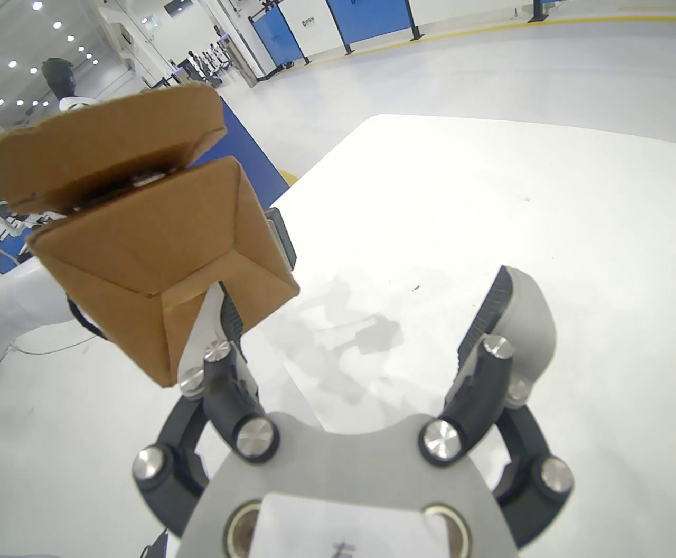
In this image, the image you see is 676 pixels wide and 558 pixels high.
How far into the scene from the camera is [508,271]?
0.278ft

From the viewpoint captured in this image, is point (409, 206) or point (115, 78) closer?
point (409, 206)

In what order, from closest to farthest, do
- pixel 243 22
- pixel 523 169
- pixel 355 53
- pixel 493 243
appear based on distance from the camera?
pixel 493 243 < pixel 523 169 < pixel 355 53 < pixel 243 22

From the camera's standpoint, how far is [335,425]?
28.9 cm

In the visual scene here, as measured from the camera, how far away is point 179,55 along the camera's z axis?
485.7 cm

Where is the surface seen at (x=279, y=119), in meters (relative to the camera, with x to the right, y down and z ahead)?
(-0.824, -1.914, 3.393)

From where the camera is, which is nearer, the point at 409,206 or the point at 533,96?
the point at 409,206

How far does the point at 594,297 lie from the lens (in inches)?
10.08

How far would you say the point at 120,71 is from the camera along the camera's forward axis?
14.993 ft

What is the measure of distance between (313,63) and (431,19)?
2.316 metres

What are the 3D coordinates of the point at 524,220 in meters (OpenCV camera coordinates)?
(0.253, -0.055, 0.343)

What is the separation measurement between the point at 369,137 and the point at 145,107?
0.656m

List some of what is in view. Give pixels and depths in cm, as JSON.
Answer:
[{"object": "carton", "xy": [147, 238], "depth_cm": 9.7}, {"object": "table", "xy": [449, 184], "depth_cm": 44.2}]

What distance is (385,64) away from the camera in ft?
9.859

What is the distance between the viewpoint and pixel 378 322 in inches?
13.60

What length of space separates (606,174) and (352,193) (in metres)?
0.404

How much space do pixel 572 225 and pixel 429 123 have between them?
0.401 metres

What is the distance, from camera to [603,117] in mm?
1244
